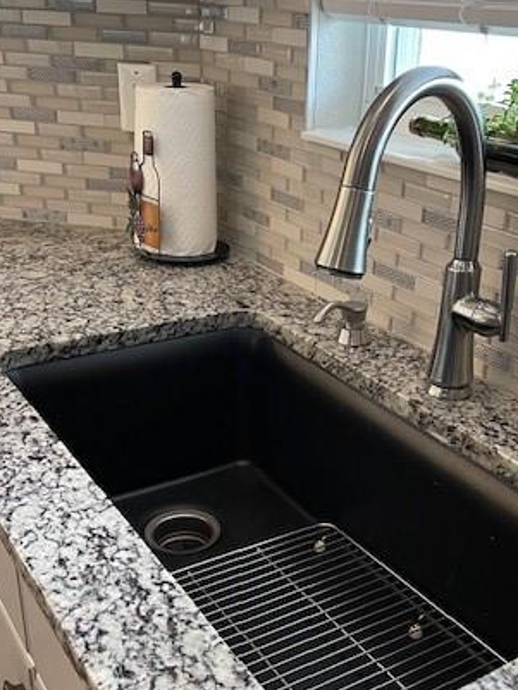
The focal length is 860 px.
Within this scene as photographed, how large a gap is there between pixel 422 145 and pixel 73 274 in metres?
0.63

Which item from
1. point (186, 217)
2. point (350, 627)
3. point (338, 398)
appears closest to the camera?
point (350, 627)

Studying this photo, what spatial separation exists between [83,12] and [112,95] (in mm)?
150

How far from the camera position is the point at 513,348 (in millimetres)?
1066

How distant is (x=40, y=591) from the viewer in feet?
2.40

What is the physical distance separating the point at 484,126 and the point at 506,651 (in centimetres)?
60

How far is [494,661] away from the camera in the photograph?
3.08ft

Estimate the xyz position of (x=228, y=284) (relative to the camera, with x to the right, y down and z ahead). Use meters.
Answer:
(-0.05, -0.10, 1.47)

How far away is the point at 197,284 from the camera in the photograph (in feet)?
4.79

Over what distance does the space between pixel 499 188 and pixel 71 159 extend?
3.29 feet

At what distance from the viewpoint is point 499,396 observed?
108cm

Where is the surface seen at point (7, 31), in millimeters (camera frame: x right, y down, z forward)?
(-471, -587, 1702)

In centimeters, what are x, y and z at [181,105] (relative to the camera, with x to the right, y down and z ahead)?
(-12, -39, 145)

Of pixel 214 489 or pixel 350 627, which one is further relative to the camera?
pixel 214 489

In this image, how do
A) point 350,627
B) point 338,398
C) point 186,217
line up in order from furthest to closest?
1. point 186,217
2. point 338,398
3. point 350,627

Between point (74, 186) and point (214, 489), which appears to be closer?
point (214, 489)

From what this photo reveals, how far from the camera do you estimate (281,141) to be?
1.47 m

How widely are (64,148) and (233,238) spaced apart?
398 mm

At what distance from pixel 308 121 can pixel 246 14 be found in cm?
25

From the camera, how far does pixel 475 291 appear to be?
1.00 metres

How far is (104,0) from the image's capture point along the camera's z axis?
65.2 inches

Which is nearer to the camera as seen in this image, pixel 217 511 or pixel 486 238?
pixel 486 238

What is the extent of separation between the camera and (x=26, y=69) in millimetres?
1720
